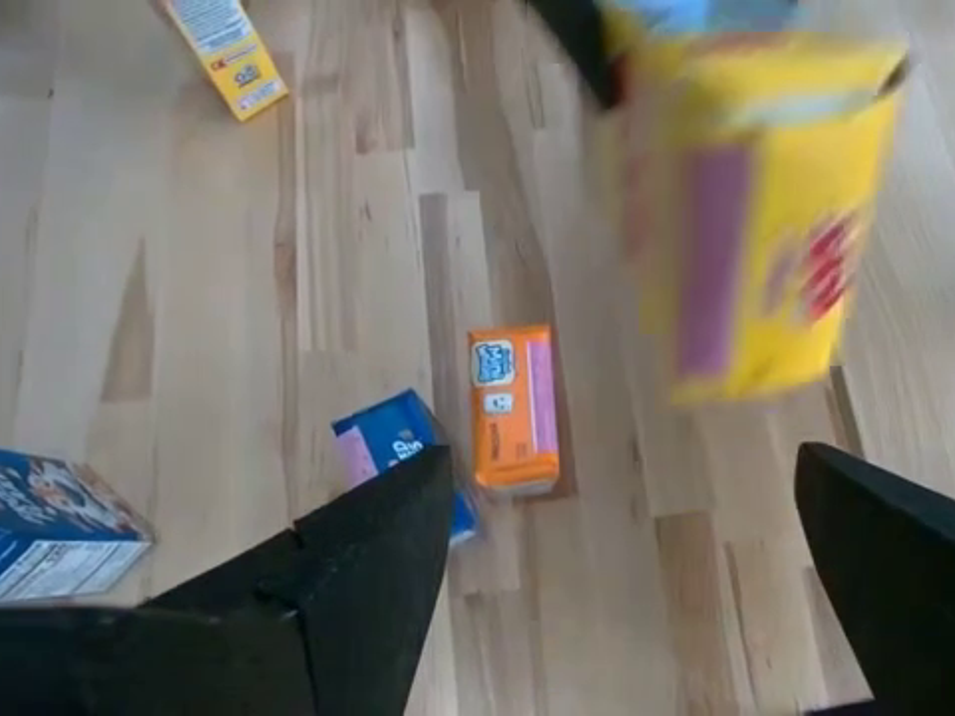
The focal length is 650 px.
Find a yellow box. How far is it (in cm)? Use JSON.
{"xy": [211, 30], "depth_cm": 40.6}
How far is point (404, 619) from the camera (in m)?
0.085
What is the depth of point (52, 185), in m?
0.459
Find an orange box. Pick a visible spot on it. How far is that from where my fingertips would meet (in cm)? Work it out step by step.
Where the fingertips would meet: at (633, 468), depth ~ 10.9 cm
Orange box: at (512, 374), depth ~ 30.8 cm
Forward = object depth - fingertip depth = 30.8 - 10.9 = 19.9 cm
Right of the fingertips ~ -3.8 cm
Down from the fingertips ~ -1.1 cm
Distance = sqrt(forward**2 + right**2 + down**2) = sqrt(19.9**2 + (-3.8)**2 + (-1.1)**2) = 20.3 cm
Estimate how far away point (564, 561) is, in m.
0.406
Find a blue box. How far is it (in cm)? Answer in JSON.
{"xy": [388, 430], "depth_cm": 29.9}
